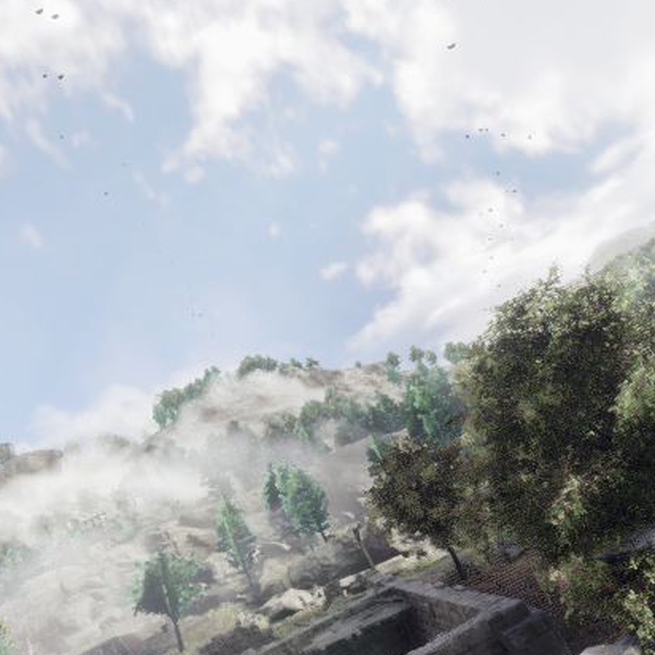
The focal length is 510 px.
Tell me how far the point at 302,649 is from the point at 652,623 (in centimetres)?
1554

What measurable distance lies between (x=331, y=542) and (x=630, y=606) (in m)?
46.4

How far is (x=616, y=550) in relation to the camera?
7.73m

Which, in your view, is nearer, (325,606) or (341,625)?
(341,625)

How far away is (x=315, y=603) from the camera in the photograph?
135 ft

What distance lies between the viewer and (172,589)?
41851 mm

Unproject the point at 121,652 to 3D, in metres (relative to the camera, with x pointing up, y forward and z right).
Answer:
(-32.86, 46.38, -20.69)

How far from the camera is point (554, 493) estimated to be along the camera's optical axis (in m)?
9.10

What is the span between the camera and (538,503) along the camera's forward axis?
975cm

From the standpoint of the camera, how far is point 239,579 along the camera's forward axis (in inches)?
2453

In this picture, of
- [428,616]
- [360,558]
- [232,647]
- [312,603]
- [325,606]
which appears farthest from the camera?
[360,558]

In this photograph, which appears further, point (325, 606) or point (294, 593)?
point (294, 593)

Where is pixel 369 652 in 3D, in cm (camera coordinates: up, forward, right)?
(-1314, 1937, 161)

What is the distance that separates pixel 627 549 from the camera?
7736mm

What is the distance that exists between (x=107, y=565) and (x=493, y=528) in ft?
266

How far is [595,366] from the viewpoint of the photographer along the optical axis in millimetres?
9946

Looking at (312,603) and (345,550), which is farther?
(345,550)

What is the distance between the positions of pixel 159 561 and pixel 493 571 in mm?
33087

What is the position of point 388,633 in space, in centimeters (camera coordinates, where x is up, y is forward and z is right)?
(-1257, 1981, 240)

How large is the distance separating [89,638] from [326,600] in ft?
155

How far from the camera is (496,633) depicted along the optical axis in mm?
11708

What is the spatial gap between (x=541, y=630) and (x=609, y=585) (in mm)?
5718

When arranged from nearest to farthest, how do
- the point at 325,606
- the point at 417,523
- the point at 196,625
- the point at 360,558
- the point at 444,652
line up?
the point at 444,652, the point at 417,523, the point at 325,606, the point at 360,558, the point at 196,625
